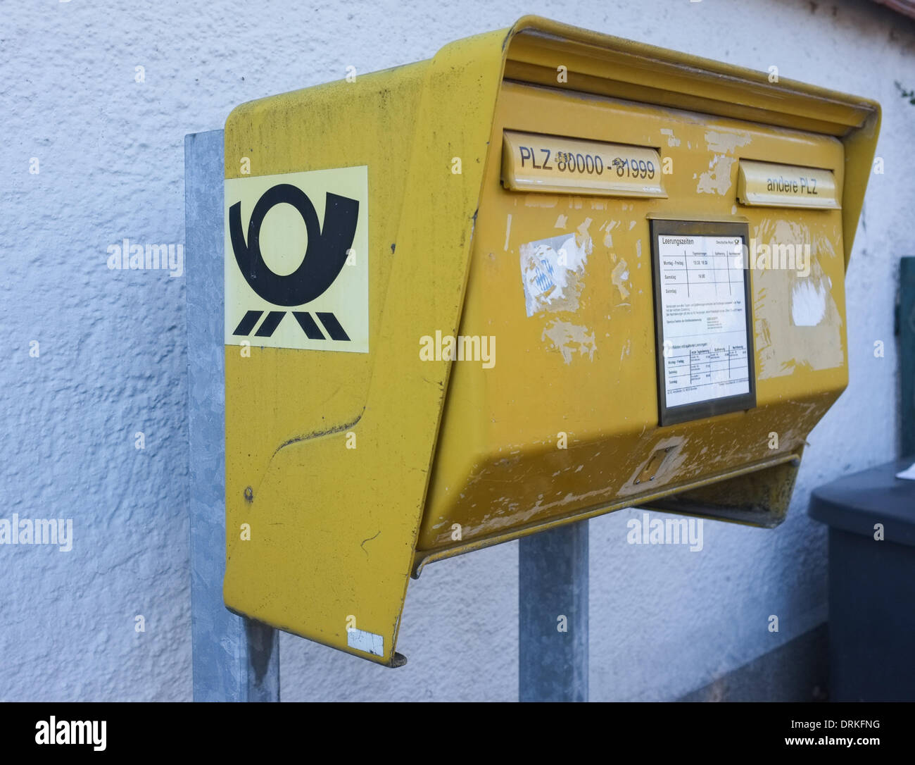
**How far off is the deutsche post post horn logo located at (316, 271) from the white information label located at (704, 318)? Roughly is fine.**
0.7 metres

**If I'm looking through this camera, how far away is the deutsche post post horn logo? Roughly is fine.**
2.2 metres

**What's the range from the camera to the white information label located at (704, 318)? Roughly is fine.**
2.4 metres

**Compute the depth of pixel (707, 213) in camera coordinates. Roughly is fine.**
2.4 metres

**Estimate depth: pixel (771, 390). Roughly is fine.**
2.5 metres

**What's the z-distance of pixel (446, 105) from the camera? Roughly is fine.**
2.0 metres

